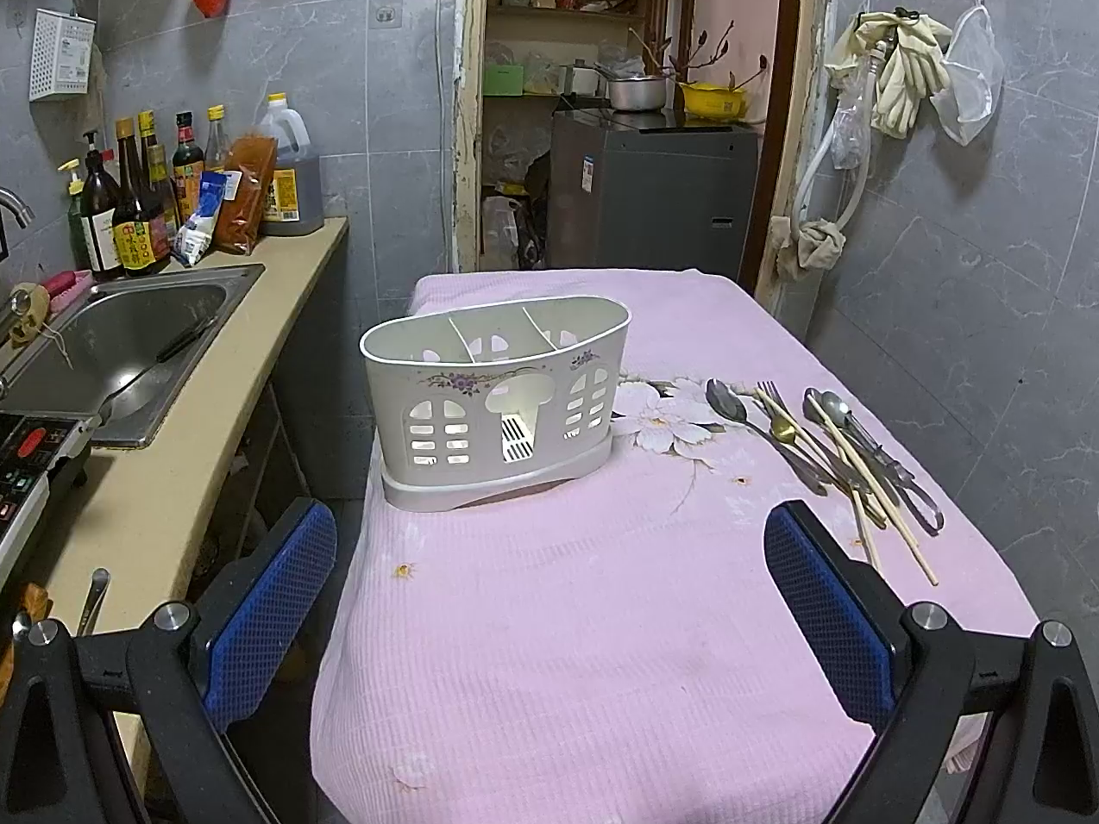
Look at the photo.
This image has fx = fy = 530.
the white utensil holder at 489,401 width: 17.3 cm
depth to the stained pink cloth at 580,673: 26.4 cm
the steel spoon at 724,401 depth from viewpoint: 49.3 cm
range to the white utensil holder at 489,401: 33.5 cm
